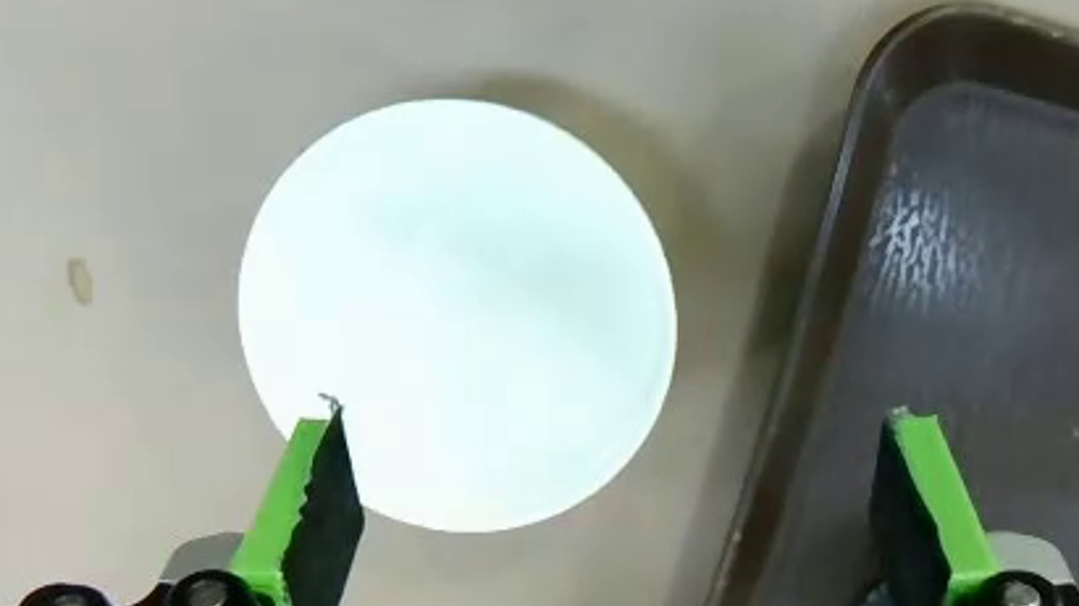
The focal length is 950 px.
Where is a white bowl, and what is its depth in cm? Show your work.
Location: (452, 271)
Edges: (291, 164), (629, 459)
Apparent size = √((629 - 291)² + (459 - 164)²) = 449 px
Actual size ≈ 11.3 cm
Distance from the camera = focal length · actual size / apparent size = 950 · 11.3 / 449 = 23.9 cm
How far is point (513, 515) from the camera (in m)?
0.240
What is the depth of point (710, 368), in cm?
28.1
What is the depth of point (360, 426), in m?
0.240
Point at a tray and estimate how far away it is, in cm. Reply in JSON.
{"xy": [1043, 271], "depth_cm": 26.5}
